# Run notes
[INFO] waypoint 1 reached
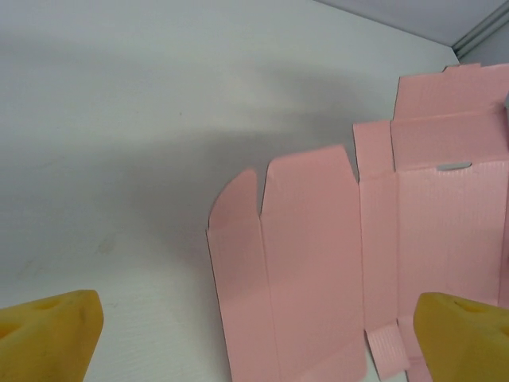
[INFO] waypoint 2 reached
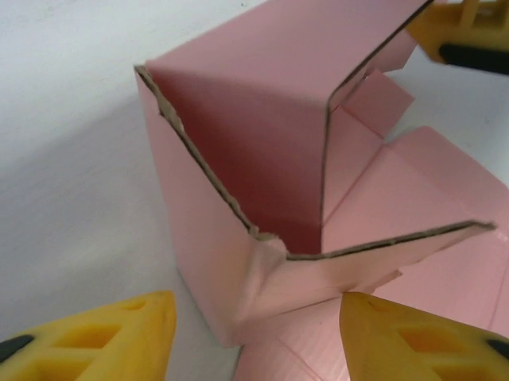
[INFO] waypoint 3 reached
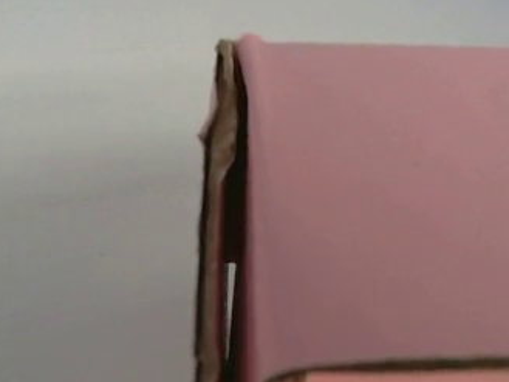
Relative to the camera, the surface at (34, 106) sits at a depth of 312 millimeters.
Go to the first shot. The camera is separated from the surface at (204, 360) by 229 millimeters.
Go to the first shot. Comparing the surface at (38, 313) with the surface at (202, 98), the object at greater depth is the surface at (202, 98).
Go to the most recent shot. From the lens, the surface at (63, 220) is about 276 millimeters away.
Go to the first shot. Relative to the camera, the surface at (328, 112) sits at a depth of 412 millimeters.
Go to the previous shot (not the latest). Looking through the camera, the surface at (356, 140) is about 199 millimeters away.
